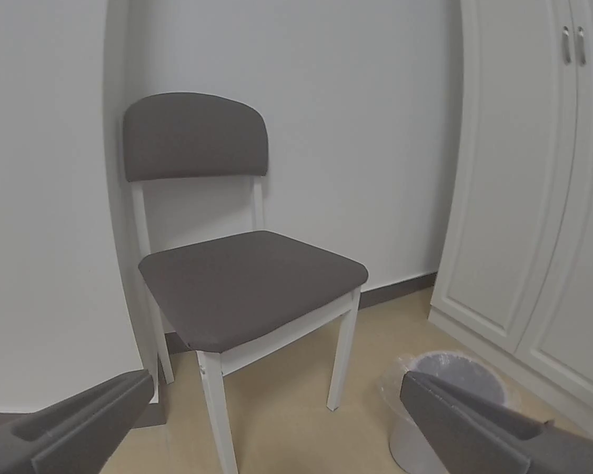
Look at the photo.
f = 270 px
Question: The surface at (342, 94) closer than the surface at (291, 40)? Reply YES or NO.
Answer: NO.

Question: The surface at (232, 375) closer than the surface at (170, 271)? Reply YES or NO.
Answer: NO.

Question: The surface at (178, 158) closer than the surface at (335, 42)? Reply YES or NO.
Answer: YES.

